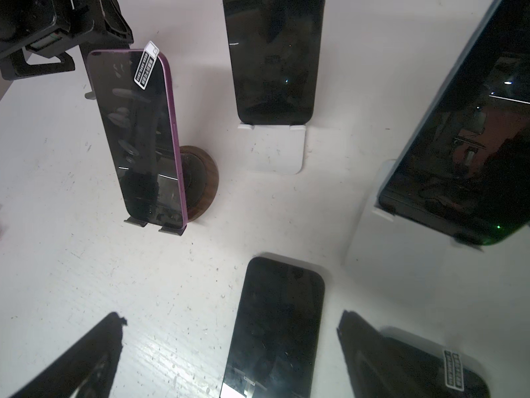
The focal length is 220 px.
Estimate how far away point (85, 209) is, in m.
0.303
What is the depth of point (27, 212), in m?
0.330
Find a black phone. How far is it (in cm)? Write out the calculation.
Pixel: (275, 29)
Endpoints: (231, 62), (318, 62)
Span in the image = 318 − 231 = 87 px
True span ≈ 7.1 cm
Depth = focal length × true span / span in the image = 220 × 7.1 / 87 = 18.0 cm
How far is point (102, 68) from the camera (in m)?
0.172
